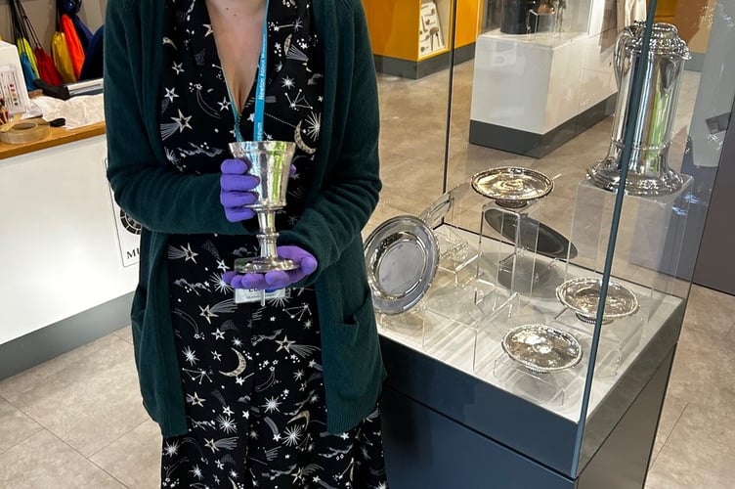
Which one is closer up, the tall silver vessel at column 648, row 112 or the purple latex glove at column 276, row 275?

purple latex glove

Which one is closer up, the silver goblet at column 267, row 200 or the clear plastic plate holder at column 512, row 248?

silver goblet

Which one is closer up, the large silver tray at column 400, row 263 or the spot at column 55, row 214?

large silver tray at column 400, row 263

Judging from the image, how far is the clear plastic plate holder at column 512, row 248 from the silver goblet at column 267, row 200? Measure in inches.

28

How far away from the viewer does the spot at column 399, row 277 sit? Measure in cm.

230

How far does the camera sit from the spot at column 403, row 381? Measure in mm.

2243

